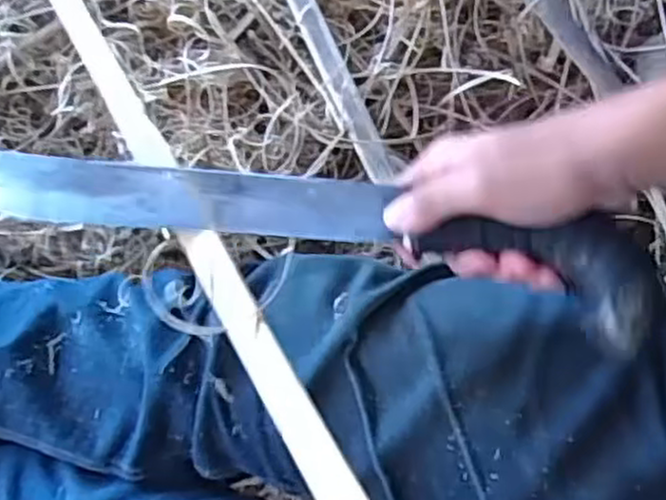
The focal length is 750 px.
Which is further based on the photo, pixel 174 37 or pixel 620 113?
pixel 174 37

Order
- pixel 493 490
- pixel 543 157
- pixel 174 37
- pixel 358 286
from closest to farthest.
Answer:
pixel 543 157, pixel 493 490, pixel 358 286, pixel 174 37

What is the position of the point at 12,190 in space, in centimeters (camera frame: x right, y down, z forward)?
(-18.2, -3.4, 43.1)

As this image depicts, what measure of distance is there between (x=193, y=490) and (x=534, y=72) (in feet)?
1.542

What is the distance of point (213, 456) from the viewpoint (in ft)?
1.476

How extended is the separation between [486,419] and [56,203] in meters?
0.262

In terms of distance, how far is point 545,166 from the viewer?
0.321m

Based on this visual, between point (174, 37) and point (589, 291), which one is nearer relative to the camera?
point (589, 291)

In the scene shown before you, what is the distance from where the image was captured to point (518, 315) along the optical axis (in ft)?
1.318

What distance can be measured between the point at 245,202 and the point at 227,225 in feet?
0.050

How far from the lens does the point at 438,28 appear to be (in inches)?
26.93

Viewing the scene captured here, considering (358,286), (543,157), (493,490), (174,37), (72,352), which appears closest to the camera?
(543,157)

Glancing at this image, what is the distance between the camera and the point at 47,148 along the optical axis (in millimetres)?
708

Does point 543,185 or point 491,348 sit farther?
point 491,348

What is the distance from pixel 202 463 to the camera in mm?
453

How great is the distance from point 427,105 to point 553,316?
33.1cm

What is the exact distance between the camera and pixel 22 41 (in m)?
0.664

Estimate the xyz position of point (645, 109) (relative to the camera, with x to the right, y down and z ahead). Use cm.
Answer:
(13.4, -6.0, 32.1)

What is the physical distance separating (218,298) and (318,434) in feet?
0.304

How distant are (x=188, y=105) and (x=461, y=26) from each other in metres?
0.264

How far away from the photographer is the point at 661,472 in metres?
0.360

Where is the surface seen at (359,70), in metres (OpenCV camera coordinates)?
(0.024, -0.161, 0.673)

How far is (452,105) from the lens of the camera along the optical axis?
0.683 m
